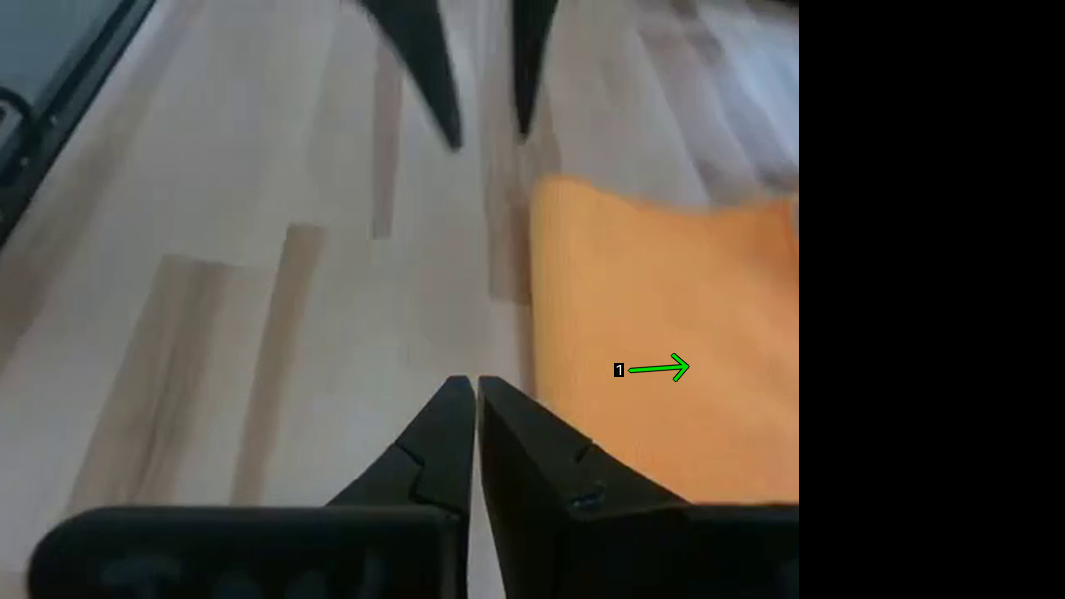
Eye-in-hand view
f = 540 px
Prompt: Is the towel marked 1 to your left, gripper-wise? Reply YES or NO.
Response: NO

